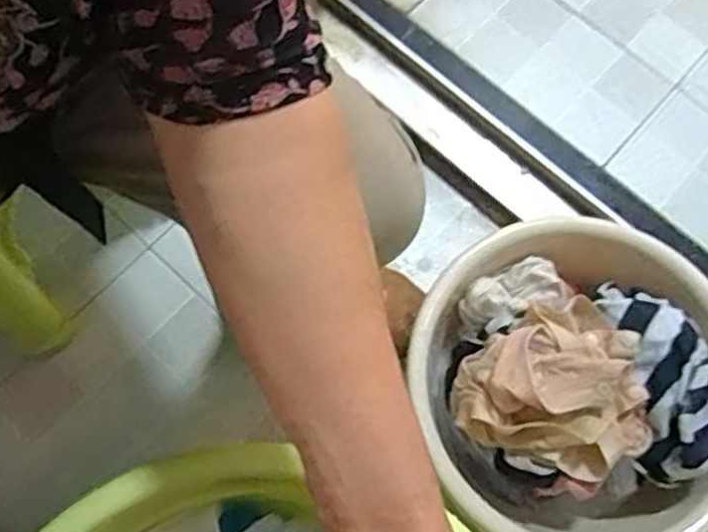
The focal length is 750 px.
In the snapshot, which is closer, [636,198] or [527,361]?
[527,361]

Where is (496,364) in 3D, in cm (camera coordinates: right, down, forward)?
(12.6, 8.7, 66.6)

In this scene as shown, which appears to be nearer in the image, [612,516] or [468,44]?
[612,516]

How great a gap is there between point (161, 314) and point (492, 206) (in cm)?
38.4

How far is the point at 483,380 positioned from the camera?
670 mm

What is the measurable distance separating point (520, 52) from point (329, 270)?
0.67 meters

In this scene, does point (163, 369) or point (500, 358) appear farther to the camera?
point (163, 369)

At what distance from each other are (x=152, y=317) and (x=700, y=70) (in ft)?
2.29

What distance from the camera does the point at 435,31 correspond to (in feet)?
3.00

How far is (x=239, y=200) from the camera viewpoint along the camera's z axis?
13.09 inches

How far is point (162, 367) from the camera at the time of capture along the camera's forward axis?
0.81 meters

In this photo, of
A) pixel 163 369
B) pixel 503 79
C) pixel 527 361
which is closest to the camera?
pixel 527 361

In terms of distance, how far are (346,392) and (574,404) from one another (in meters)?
0.40

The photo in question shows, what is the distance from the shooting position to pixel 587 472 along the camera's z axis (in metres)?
0.66

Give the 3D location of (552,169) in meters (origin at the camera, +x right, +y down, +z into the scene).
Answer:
(0.218, -0.106, 0.825)

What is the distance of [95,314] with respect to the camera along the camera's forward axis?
32.00 inches

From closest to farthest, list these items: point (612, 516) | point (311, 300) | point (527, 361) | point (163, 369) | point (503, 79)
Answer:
point (311, 300)
point (527, 361)
point (612, 516)
point (163, 369)
point (503, 79)

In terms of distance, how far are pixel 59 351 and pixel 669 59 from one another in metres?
0.78

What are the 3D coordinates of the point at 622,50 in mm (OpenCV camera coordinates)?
(328, -263, 915)

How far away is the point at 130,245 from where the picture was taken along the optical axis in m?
0.83

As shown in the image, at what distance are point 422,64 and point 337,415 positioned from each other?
612 millimetres

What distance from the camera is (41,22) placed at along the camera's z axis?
29.5cm

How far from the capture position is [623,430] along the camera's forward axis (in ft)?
2.20
